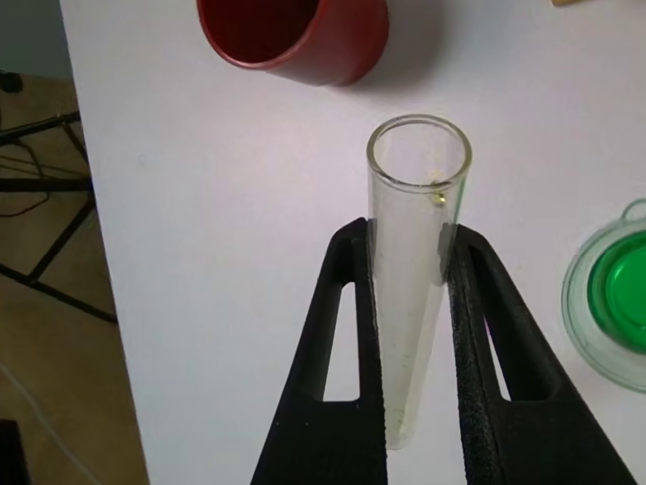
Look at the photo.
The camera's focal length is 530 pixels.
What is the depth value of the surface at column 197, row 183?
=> about 42.4 centimeters
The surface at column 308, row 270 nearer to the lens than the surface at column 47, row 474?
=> yes
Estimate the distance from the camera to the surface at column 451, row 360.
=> about 32.9 centimeters
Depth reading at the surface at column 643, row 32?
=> about 26.5 centimeters
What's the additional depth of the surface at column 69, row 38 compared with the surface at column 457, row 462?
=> about 14.8 centimeters
